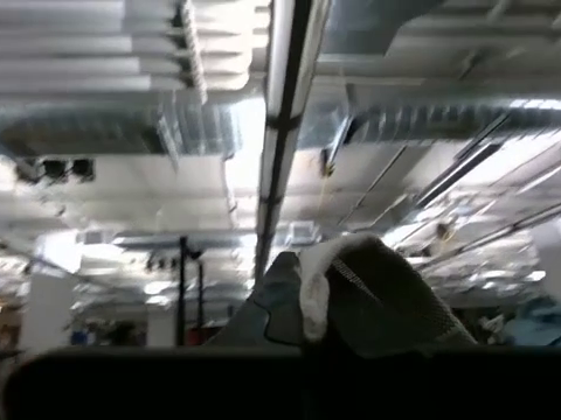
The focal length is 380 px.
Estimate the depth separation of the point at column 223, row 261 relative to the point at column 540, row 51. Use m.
3.15 m
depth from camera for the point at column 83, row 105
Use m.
2.56 m
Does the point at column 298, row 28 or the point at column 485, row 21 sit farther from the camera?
the point at column 485, row 21
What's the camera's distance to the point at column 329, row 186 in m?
5.04 m
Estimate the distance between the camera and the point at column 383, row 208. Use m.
5.89 m
